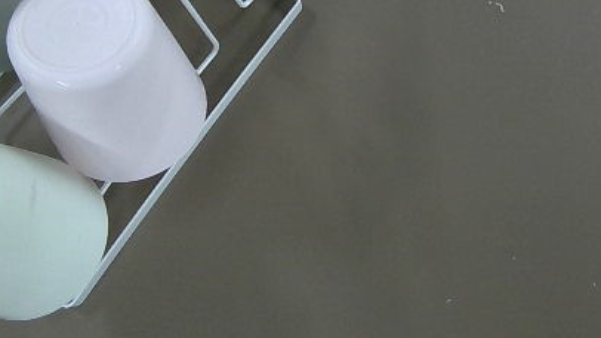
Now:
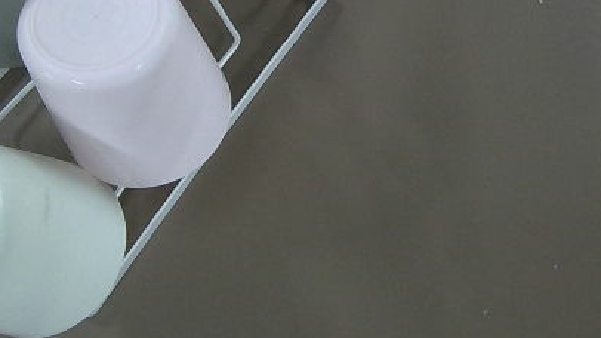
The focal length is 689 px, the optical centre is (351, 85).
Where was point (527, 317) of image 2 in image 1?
[487, 306]
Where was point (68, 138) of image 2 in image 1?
[54, 135]
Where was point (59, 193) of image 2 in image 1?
[45, 185]
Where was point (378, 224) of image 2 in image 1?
[347, 219]
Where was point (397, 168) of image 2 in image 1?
[366, 166]
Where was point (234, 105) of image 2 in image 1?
[212, 108]
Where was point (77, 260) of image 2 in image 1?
[61, 246]
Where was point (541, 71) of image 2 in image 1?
[502, 76]
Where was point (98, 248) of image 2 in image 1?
[80, 236]
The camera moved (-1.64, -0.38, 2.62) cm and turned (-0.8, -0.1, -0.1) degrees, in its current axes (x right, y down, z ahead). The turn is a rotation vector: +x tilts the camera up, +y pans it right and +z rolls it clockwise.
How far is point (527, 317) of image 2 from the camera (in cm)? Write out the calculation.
Same point in image 1: (487, 306)
Lens distortion: small
Corrected for the turn = (487, 306) rotated by (0.8, 0.1, 0.1) degrees = (487, 296)
Disparity in x = 487 - 527 = -40 px
Pixels from centre = 487 - 351 = 136 px
Depth = (focal length · move right - pixels from centre · move ahead) / disparity = (689 · (-1.64) - 136 · 2.62) / (-40) = (-1129.96 - 356.32) / (-40) = -1486.28 / (-40) = 37.2 cm
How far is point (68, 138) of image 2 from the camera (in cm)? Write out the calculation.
Same point in image 1: (54, 135)
Lens distortion: small
Corrected for the turn = (54, 135) rotated by (0.8, 0.1, 0.1) degrees = (56, 125)
Disparity in y = 125 - 138 = -13 px
Pixels from centre = 125 - 85 = 40 px
Depth = (focal length · move down - pixels from centre · move ahead) / disparity = (689 · (-0.38) - 40 · 2.62) / (-13) = (-261.82 - 104.8) / (-13) = -366.62 / (-13) = 28.2 cm
